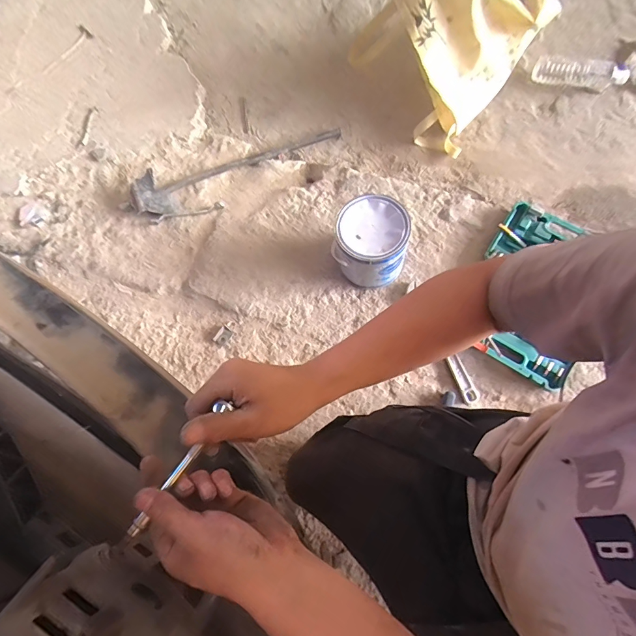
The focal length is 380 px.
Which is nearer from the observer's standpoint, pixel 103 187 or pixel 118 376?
pixel 118 376

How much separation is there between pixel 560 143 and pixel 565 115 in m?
0.07

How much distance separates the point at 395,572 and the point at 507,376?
49.3 centimetres

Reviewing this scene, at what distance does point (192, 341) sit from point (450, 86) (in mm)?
937

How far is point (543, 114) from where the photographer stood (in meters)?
1.02

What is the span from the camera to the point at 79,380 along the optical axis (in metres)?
0.41

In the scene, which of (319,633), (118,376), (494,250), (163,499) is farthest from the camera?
(494,250)

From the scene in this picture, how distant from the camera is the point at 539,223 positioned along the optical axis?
0.90 metres

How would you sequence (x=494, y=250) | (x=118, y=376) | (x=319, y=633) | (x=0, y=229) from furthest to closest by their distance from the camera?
(x=0, y=229), (x=494, y=250), (x=118, y=376), (x=319, y=633)

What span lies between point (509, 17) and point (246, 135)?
685mm

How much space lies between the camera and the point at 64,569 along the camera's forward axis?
0.27 meters

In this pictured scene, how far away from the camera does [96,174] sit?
41.58 inches

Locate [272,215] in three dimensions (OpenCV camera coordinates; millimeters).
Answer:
(-119, -265, 989)

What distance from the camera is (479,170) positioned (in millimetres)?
1014

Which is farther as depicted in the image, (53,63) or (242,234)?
(53,63)

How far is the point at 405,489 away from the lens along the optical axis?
0.55m

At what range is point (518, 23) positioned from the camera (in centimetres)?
86.7

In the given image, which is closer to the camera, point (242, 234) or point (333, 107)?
point (242, 234)

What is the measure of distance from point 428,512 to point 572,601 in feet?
0.73

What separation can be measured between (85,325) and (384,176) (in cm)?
82.6

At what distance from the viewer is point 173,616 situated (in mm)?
287

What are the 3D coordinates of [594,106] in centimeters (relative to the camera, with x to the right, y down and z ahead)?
(72.5, -55.4, 100.1)

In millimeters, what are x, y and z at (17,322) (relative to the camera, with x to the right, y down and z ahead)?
(-340, 5, 432)
